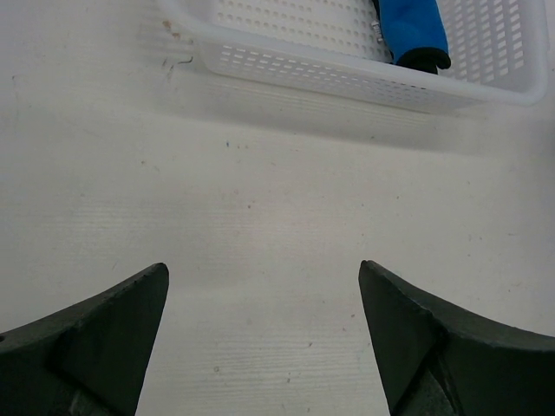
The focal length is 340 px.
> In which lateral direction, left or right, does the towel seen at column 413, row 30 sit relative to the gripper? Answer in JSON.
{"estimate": "right"}
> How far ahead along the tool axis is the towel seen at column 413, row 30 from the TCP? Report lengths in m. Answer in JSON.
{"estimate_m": 0.281}
